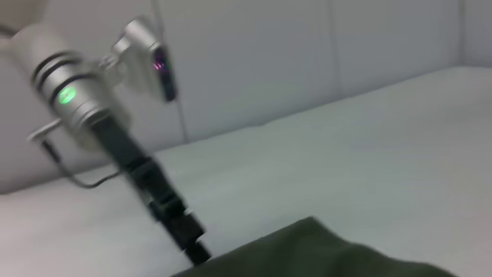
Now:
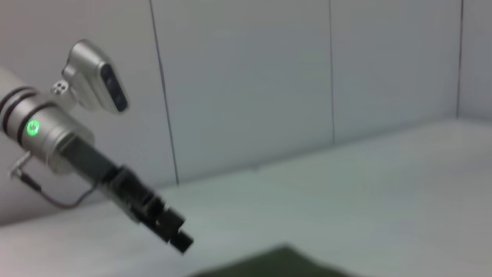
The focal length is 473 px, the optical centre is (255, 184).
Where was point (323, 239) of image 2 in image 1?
[333, 185]
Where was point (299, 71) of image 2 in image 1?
[300, 23]
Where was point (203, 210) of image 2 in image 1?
[213, 165]
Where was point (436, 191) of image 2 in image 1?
[441, 135]
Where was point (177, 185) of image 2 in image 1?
[186, 144]
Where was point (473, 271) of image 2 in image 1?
[480, 205]
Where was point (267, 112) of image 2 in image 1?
[270, 67]
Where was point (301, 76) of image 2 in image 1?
[303, 28]
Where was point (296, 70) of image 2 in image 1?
[297, 22]
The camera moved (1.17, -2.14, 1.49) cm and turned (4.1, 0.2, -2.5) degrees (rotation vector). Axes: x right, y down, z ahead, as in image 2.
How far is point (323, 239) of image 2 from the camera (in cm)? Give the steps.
In image 1: (333, 185)
Lens distortion: small
Corrected for the turn = (333, 185) rotated by (-4.1, -0.2, 2.5) degrees = (331, 222)
Shift in y = 222 − 239 = -17 px
Pixels from centre = 222 − 184 = 38 px
Depth = (focal length × move down − pixels from centre × move ahead) / shift = (473 × (-2.14) − 38 × 1.49) / (-17) = (-1012.22 − 56.62) / (-17) = -1068.84 / (-17) = 62.9 cm
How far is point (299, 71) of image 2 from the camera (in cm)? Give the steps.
In image 1: (300, 23)
Lens distortion: small
Corrected for the turn = (300, 23) rotated by (-4.1, -0.2, 2.5) degrees = (304, 62)
Shift in y = 62 − 71 = -9 px, too small to triangulate
Estimated depth ≈ 102.4 cm
